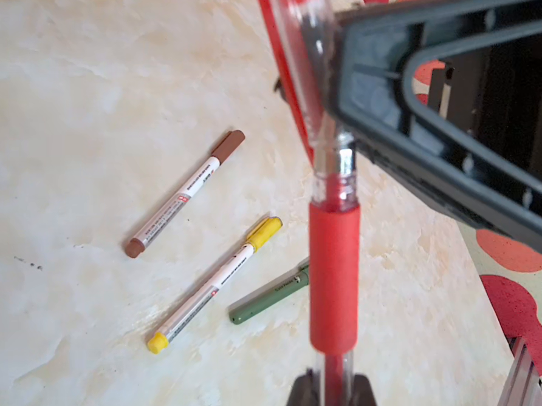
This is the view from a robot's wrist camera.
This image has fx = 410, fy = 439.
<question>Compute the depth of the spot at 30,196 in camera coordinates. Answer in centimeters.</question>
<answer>About 25.8 centimeters from the camera.</answer>
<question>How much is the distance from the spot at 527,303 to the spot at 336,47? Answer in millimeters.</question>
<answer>roughly 767 millimeters</answer>
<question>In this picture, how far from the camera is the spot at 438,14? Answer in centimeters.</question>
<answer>6.5 centimeters or so.</answer>
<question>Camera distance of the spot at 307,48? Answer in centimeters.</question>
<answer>Roughly 6.6 centimeters from the viewpoint.</answer>
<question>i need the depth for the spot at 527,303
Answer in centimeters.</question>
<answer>That's 66.8 centimeters.</answer>
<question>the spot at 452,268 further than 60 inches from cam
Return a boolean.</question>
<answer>False</answer>
